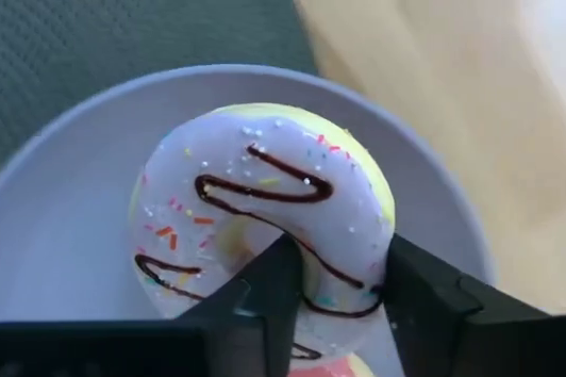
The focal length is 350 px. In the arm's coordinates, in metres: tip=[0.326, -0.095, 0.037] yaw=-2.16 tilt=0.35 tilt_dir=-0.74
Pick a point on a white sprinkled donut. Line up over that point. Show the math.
White sprinkled donut: pixel (339, 271)
Going straight down, the gripper lands at: (344, 250)
Error right in the picture ≈ -0.005 m
Error up in the picture ≈ -0.001 m
Picture right, in the arm's axes = (cos(yaw), sin(yaw)) = (cos(-2.16), sin(-2.16)) = (-0.556, -0.831)
Picture up, in the arm's axes = (-sin(yaw), cos(yaw)) = (0.831, -0.556)
Move = error right × picture right + error up × picture up = -0.005 × (-0.556, -0.831) + (-0.001) × (0.831, -0.556) = (0.002, 0.005) m
Target = tip + move = (0.326, -0.095) + (0.002, 0.005) = (0.328, -0.090) m
Length of the move = √(0.002² + 0.005²) = 0.005 m
Lined up before moving (within 0.02 m)? 0.005 < 0.02, so yes
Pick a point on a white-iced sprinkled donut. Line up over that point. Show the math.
White-iced sprinkled donut: pixel (261, 213)
Going straight down, the gripper lands at: (344, 250)
Error right in the picture ≈ -0.024 m
Error up in the picture ≈ 0.013 m
Picture right, in the arm's axes = (cos(yaw), sin(yaw)) = (cos(-2.16), sin(-2.16)) = (-0.556, -0.831)
Picture up, in the arm's axes = (-sin(yaw), cos(yaw)) = (0.831, -0.556)
Move = error right × picture right + error up × picture up = -0.024 × (-0.556, -0.831) + 0.013 × (0.831, -0.556) = (0.024, 0.013) m
Target = tip + move = (0.326, -0.095) + (0.024, 0.013) = (0.350, -0.082) m
Length of the move = √(0.024² + 0.013²) = 0.027 m
Lined up before moving (within 0.02 m)? 0.027 ≥ 0.02, so no
